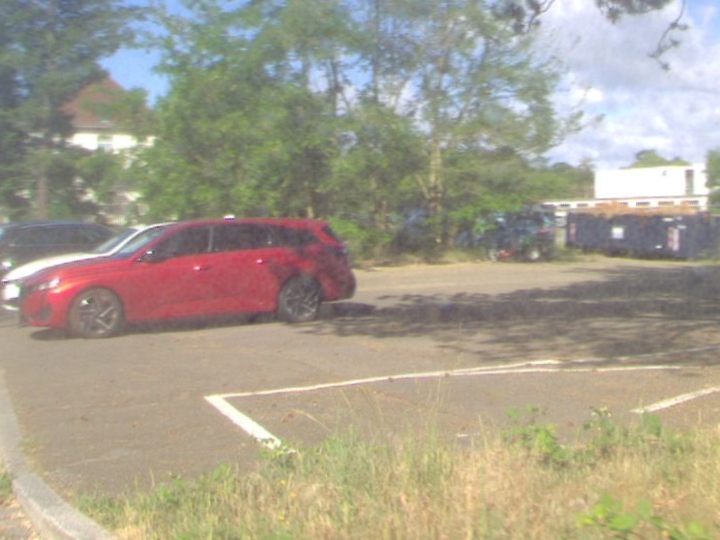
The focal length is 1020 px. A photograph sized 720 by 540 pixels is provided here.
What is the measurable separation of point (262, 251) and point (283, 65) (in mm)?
14094

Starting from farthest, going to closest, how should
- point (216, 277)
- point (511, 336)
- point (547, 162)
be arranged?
1. point (547, 162)
2. point (216, 277)
3. point (511, 336)

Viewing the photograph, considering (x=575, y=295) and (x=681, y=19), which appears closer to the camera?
(x=681, y=19)

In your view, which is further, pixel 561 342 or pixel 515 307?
pixel 515 307

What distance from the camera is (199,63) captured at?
25.3 metres

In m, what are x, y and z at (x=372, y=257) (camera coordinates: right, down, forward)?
(0.38, -0.35, 28.43)

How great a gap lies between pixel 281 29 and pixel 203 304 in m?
12.3

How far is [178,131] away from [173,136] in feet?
9.44

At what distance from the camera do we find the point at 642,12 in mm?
12938

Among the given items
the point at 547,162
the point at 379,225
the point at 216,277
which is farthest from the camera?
the point at 379,225

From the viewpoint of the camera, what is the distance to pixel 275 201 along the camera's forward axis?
2474 centimetres

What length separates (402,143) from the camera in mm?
25673

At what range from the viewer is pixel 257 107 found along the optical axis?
2597 centimetres

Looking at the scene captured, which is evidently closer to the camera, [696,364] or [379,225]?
[696,364]

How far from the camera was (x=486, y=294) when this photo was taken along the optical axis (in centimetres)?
1752

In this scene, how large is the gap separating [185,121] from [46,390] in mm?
15820

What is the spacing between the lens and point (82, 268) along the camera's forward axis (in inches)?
520

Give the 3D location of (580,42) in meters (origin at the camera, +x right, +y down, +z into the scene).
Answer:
(6.62, -6.51, 29.68)

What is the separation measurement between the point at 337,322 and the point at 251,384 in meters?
4.85

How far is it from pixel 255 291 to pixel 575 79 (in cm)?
1870

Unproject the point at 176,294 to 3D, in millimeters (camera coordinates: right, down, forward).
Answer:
(-2400, 301, 13553)

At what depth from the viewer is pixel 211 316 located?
50.4ft

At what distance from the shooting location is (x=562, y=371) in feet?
30.7
